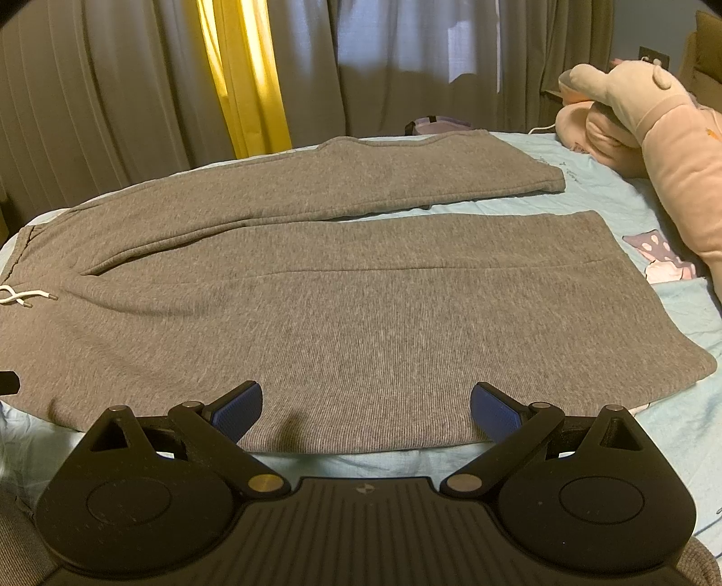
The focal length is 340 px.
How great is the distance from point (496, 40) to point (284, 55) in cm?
83.7

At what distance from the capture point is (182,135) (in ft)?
3.39

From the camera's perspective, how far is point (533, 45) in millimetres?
976

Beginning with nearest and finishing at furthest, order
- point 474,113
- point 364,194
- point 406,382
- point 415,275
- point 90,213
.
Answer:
point 406,382, point 415,275, point 364,194, point 90,213, point 474,113

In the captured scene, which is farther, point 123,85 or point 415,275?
point 123,85

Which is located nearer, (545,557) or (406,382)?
(545,557)

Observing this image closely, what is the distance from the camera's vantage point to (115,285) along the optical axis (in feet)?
0.93

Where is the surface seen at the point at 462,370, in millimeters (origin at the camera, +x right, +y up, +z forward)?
(57, -38, 201)

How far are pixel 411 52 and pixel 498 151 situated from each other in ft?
3.08

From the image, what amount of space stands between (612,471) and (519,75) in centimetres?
157.4

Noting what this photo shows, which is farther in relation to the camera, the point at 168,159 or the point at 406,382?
the point at 168,159

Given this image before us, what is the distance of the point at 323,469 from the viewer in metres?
0.17

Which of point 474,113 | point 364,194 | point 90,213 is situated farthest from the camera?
point 474,113

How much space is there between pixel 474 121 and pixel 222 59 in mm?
1050

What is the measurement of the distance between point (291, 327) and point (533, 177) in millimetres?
351

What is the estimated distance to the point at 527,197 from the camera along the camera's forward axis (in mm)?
362

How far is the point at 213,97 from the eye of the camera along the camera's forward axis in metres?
0.98

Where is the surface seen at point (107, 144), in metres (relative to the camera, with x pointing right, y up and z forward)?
(-1.047, 0.658, 0.910)

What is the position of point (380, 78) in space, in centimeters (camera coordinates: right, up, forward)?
(3.8, 86.6, 104.6)

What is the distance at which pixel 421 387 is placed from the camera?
19.5cm

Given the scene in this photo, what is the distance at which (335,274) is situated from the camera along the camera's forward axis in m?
0.27

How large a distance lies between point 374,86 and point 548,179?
0.99 meters

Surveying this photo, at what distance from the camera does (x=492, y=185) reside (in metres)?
0.36
